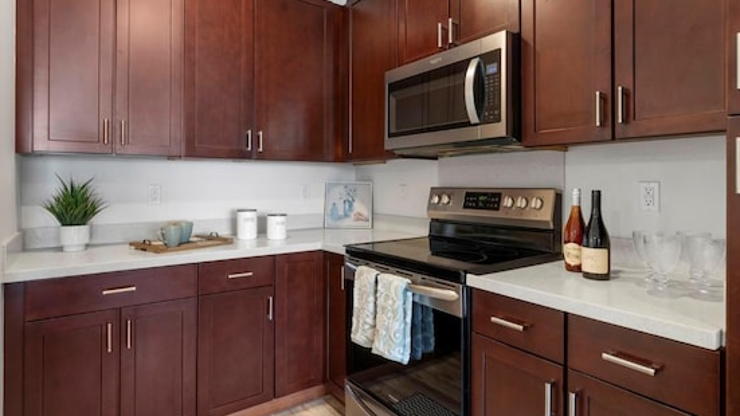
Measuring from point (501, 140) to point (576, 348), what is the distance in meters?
0.84

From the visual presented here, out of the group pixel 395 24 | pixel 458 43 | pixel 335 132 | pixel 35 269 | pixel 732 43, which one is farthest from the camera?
pixel 335 132

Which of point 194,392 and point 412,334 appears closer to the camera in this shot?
point 412,334

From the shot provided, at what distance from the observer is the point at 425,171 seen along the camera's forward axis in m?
2.53

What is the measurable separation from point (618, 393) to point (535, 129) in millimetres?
953

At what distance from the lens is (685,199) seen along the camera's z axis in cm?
146

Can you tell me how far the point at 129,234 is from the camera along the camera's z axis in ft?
7.50

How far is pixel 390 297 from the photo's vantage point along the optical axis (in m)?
1.70

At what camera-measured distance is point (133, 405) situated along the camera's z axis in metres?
1.84

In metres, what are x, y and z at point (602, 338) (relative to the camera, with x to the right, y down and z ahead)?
(0.62, 0.35, 1.13)

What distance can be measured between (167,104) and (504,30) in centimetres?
162

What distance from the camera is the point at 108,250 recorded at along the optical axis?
2.04m

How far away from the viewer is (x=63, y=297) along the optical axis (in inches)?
65.6

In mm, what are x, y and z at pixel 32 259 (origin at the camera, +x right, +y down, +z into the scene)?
(-1402, 214, 1773)

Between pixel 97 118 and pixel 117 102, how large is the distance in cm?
12

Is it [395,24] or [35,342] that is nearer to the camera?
[35,342]

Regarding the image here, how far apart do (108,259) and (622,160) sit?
7.02 feet

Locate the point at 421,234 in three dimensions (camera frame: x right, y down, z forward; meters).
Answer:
(0.31, 0.16, 2.55)

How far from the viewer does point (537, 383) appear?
129 cm

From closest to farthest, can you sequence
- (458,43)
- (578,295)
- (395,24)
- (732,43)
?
(732,43)
(578,295)
(458,43)
(395,24)

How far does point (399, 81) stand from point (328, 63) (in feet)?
2.33

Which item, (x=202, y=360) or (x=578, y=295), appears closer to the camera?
(x=578, y=295)

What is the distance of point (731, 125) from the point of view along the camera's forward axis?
911 millimetres
